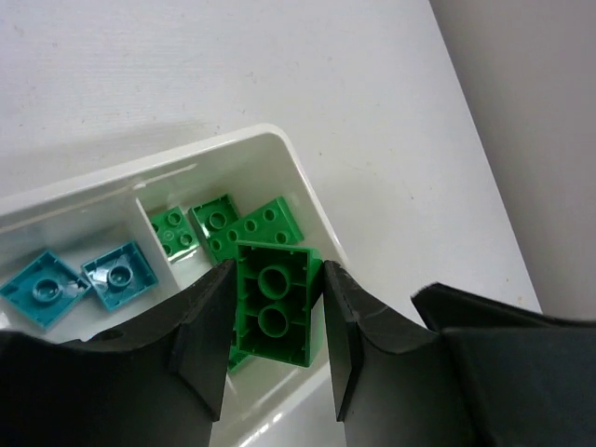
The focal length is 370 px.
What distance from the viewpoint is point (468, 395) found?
0.03 meters

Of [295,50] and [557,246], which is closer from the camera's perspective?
[295,50]

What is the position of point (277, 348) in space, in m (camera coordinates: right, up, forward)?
(-0.009, -0.048, 0.145)

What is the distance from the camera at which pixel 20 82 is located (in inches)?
9.32

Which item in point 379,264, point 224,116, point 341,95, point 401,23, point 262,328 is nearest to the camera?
point 262,328

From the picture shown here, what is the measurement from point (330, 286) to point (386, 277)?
259 mm

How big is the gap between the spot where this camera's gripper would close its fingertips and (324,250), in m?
0.08

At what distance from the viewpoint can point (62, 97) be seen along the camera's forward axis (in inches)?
9.74

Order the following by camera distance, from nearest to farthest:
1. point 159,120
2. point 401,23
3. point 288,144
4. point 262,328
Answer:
point 262,328, point 288,144, point 159,120, point 401,23

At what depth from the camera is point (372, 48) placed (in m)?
0.43

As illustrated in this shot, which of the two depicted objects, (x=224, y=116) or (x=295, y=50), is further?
(x=295, y=50)

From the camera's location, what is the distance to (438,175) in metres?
0.44

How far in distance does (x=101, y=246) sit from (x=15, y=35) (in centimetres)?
15.3

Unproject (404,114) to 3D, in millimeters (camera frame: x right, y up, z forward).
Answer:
(125, 137, 433)

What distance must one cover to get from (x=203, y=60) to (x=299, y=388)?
0.27 meters

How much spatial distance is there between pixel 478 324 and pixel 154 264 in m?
0.18

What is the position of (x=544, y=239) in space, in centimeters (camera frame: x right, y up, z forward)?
(34.3, -1.5, 50.6)

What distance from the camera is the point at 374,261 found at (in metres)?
0.36

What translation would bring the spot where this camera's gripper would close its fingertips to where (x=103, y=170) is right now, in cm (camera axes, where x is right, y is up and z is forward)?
(-8.3, 4.3, 1.5)

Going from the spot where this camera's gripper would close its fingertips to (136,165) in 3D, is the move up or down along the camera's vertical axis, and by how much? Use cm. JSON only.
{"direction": "up", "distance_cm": 4.6}

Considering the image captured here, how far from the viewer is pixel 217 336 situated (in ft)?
0.34

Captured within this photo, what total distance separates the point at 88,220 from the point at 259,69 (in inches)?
8.56

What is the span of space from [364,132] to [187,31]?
0.643 ft

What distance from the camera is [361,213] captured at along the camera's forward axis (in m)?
0.36

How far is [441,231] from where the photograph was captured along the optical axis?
0.42 meters

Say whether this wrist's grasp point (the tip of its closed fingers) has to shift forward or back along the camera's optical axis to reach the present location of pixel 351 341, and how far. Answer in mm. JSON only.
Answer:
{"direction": "back", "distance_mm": 75}

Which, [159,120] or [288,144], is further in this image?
[159,120]
